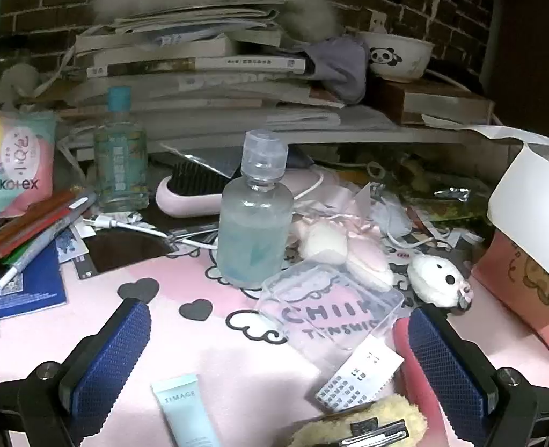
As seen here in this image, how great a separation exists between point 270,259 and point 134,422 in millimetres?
130

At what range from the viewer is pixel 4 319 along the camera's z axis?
15.2 centimetres

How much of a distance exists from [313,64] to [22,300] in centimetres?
36.2

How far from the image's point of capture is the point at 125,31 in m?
0.285

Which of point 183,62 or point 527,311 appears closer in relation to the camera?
point 527,311

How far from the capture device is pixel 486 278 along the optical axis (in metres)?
0.266

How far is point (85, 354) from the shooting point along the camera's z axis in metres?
0.075

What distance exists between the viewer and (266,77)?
347 millimetres

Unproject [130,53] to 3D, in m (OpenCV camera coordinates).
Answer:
(-0.165, -0.193, 0.316)

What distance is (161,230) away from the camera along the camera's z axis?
26.7 centimetres

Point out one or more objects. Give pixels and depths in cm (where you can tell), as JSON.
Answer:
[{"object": "clear Chiikawa case", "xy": [330, 312]}, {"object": "panda bowl", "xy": [400, 57], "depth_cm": 36.1}, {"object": "fuzzy yellow hair clip", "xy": [357, 442], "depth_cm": 11.6}, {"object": "Kotex pack", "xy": [16, 162], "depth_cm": 21.0}, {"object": "pink stick", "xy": [424, 393]}, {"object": "pale blue tube", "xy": [198, 442], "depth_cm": 12.2}]

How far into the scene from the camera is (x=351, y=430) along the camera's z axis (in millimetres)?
122

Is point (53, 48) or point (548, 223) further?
point (53, 48)

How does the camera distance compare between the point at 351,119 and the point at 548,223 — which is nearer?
the point at 548,223

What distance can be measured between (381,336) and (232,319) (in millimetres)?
99

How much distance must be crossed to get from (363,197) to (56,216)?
28.7cm

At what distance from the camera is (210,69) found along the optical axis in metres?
0.329

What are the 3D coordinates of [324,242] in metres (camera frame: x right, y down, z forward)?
(0.038, 0.014, 0.247)
